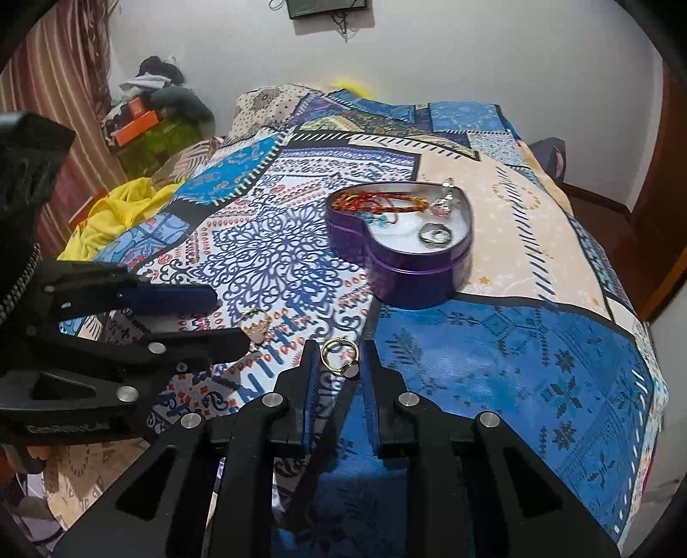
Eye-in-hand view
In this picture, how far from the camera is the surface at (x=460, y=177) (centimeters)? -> around 23.9 centimeters
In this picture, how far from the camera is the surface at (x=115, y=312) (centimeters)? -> around 13.4 centimeters
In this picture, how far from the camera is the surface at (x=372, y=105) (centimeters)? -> around 70.8 centimeters
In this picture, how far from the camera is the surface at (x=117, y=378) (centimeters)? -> around 6.4 centimeters
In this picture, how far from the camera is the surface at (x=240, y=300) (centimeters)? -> around 16.0 centimeters
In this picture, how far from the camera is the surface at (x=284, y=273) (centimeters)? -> around 17.7 centimeters
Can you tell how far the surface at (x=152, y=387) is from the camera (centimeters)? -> around 7.2 centimeters
